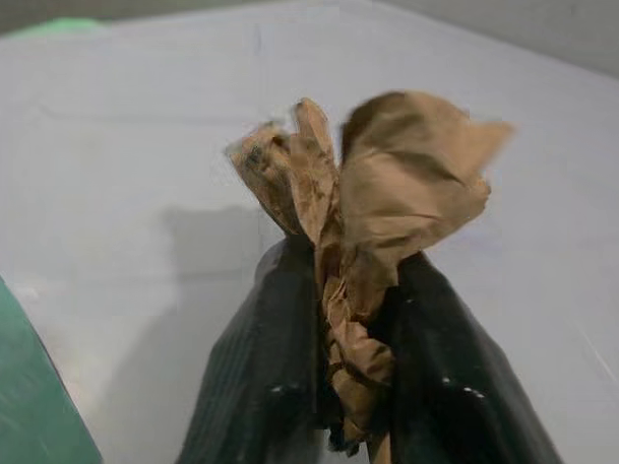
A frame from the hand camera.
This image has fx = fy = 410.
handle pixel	No handle in view
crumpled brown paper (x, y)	(373, 204)
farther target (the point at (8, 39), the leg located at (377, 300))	No leg in this image
